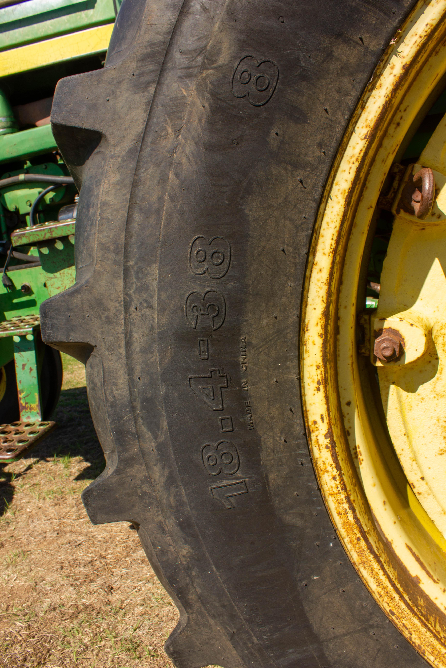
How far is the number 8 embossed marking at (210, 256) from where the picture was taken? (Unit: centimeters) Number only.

66.0

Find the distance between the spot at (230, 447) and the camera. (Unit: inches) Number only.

26.5

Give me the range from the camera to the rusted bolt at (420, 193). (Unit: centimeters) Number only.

68.2

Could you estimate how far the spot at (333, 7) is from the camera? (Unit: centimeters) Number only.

62.4

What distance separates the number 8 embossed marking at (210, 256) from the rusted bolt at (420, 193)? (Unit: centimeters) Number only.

25.3

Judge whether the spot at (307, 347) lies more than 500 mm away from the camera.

yes

